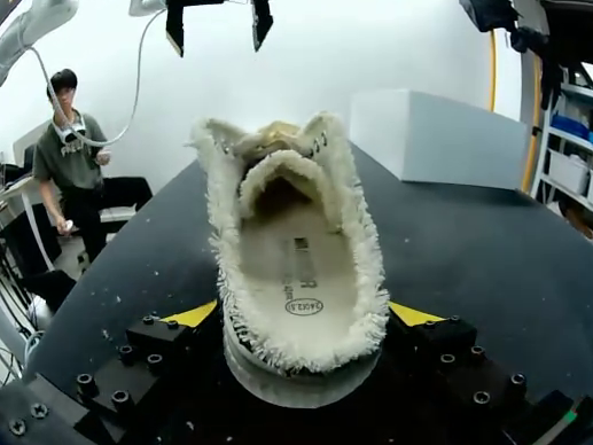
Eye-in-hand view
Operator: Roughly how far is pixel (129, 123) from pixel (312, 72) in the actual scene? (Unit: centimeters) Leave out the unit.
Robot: 128
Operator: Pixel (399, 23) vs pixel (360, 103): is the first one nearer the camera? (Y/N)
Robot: N
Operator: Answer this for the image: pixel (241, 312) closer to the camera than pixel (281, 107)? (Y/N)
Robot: Y
